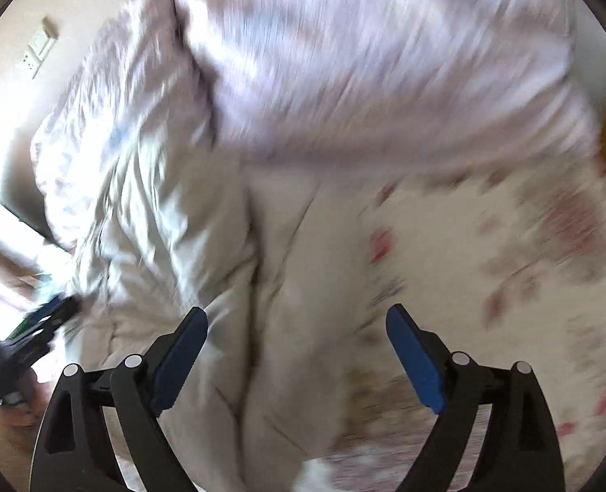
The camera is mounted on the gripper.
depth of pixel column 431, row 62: 182 millimeters
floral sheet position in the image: column 500, row 261
